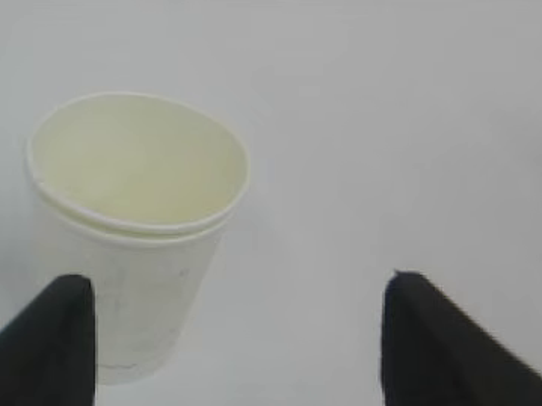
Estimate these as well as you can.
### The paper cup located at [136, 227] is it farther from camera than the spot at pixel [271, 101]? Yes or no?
No

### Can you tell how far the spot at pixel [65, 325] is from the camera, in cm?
9.7 centimeters, roughly.

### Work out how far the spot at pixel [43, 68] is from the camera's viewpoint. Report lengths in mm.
Around 405 millimeters.

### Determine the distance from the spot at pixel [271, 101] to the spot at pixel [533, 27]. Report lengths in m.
That's roughly 0.293 meters.

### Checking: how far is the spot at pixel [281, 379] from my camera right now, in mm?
That's 284 millimeters.

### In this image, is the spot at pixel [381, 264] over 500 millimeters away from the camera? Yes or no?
No

